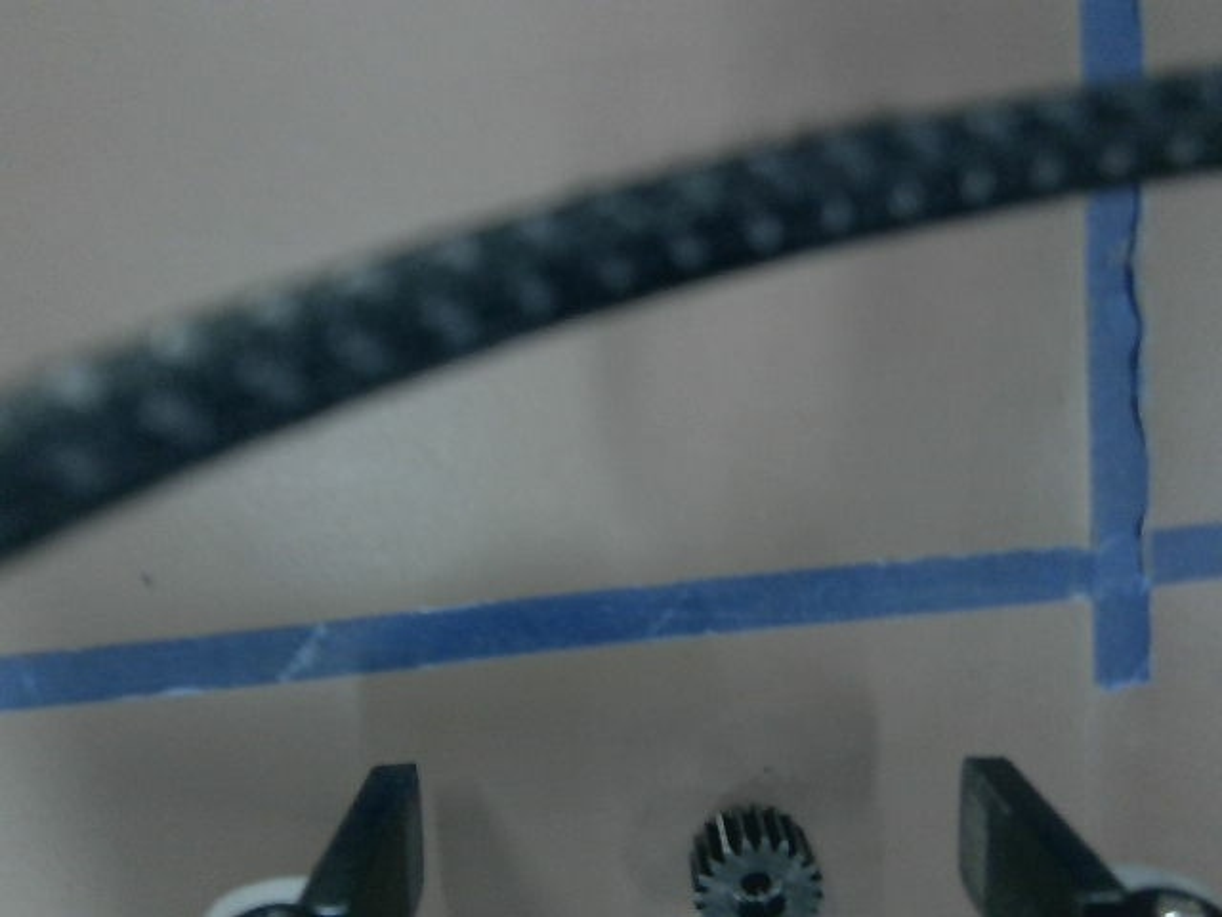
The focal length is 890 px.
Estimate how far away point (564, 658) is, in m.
0.152
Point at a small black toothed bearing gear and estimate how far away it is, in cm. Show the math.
Pixel: (753, 858)
Opposite edges: (692, 861), (814, 861)
Span in the image = 814 - 692 = 122 px
True span: about 2.1 cm
Depth = focal length * true span / span in the image = 890 * 2.1 / 122 = 15.3 cm
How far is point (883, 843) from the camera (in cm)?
15.8
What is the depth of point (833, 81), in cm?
14.0
